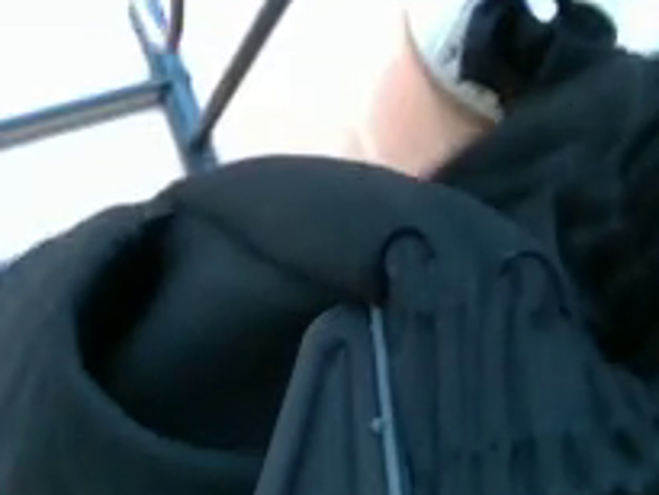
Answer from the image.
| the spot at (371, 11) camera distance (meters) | 1.440 |
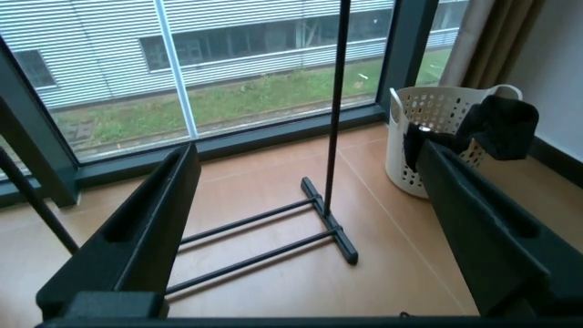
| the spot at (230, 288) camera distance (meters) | 0.726 |
